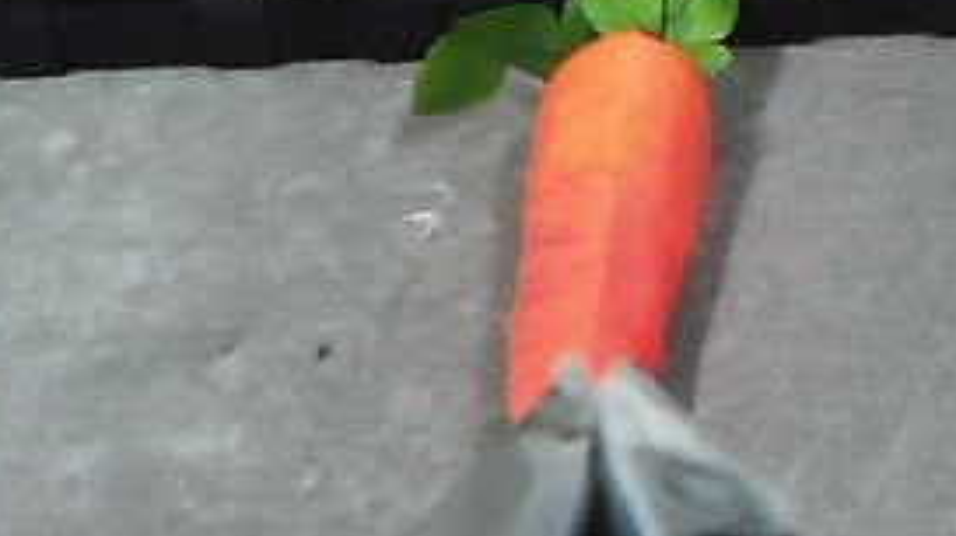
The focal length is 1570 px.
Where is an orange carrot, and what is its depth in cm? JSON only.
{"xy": [621, 134], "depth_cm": 33.6}
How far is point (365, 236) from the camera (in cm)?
38.3
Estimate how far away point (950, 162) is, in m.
0.36
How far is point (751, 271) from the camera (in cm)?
34.3
